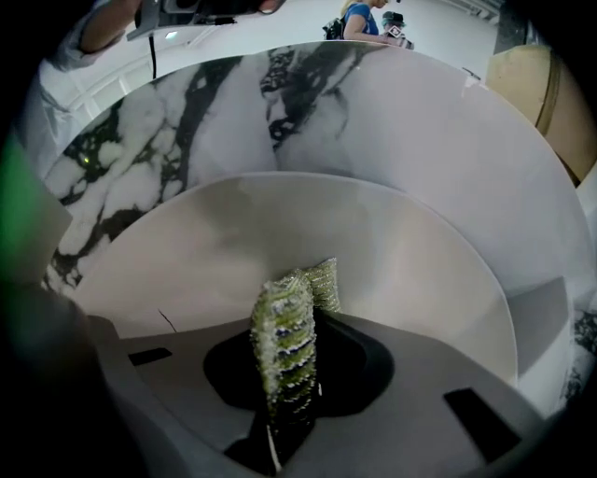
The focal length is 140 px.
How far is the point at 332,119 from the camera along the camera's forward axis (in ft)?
0.246

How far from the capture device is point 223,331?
0.221 feet

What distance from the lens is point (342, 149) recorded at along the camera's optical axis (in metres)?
0.088

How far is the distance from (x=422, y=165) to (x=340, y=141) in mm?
55

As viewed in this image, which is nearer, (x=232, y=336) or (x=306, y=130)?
(x=232, y=336)

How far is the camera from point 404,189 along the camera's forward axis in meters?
0.083

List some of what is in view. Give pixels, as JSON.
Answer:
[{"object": "green scrubber", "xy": [283, 351]}]

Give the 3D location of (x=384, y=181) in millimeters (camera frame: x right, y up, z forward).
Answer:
(58, 42, 88)

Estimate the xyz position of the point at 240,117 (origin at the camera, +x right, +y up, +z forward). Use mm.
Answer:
(-44, 88, 77)

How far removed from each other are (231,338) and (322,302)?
0.248 ft

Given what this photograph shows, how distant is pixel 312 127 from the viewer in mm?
86

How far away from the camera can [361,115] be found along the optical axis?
0.211ft

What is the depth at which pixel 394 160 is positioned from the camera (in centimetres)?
7.4

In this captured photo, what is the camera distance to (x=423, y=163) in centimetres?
6.3

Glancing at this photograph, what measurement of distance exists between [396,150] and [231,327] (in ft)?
0.482

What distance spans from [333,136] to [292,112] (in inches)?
1.42

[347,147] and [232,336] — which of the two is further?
[347,147]
